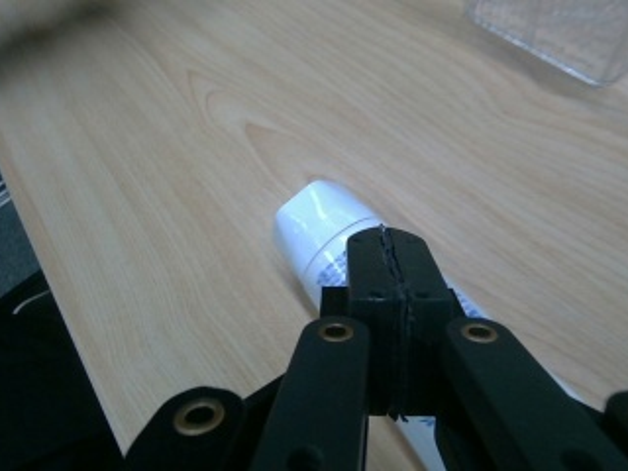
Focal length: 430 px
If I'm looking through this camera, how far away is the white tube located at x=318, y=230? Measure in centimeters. 15.5 cm.
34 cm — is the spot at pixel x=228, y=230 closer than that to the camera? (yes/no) Yes.
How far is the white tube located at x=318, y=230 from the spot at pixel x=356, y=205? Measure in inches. 0.8 in.
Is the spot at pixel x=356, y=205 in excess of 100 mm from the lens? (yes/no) Yes.
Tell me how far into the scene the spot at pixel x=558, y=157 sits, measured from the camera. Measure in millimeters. 188 mm.
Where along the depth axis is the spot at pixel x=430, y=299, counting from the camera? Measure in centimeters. 7.6 cm.
